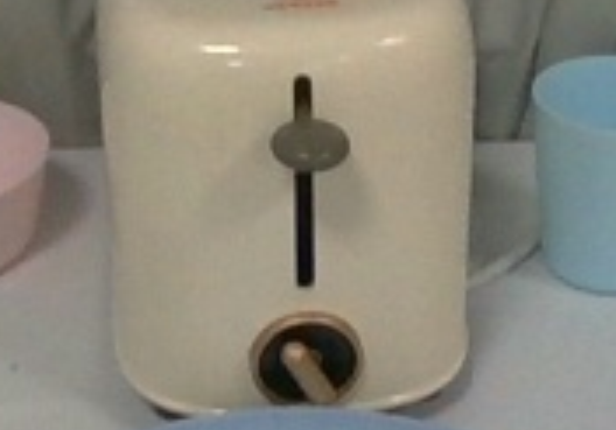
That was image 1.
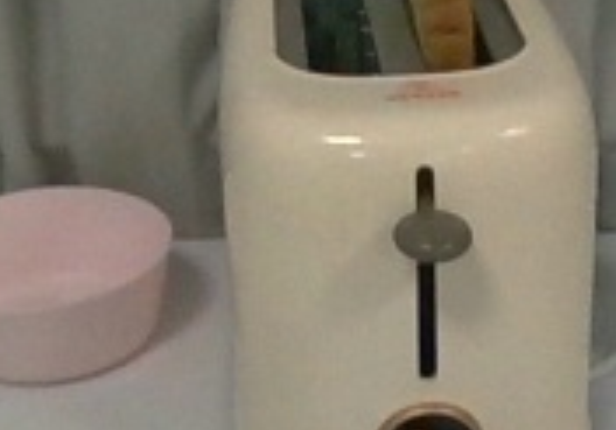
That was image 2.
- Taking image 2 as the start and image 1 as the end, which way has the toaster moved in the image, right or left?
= left
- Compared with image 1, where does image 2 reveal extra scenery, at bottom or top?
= top
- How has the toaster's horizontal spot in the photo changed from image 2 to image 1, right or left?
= left
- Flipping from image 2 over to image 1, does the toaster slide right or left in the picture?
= left
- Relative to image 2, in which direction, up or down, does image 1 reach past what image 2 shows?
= down
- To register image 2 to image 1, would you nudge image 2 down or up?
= up
